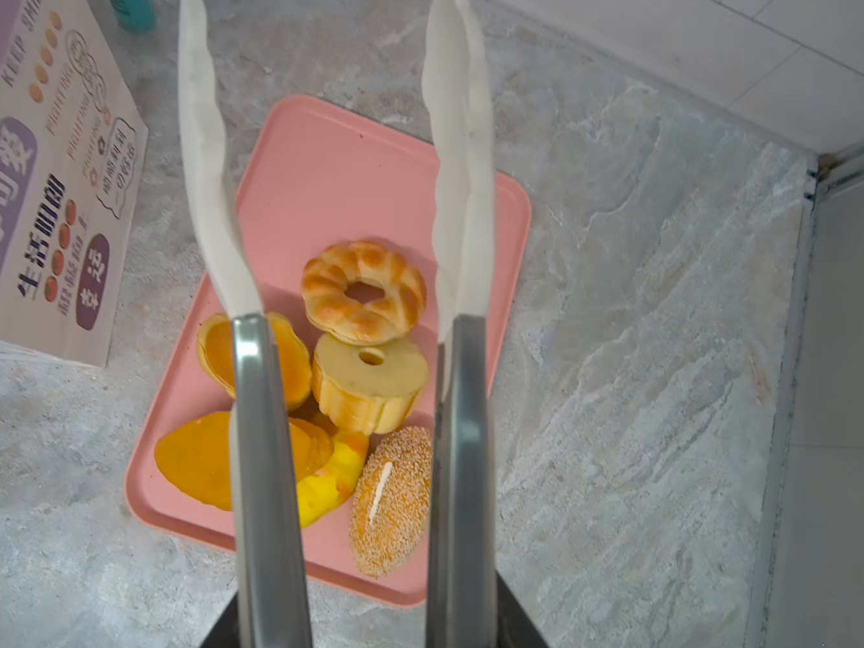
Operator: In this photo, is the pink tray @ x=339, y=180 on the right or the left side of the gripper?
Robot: left
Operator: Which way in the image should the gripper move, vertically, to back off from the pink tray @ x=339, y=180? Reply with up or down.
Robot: down
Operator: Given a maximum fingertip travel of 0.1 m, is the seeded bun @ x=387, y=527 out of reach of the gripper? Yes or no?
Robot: yes
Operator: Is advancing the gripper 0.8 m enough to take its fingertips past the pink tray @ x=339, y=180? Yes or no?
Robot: yes
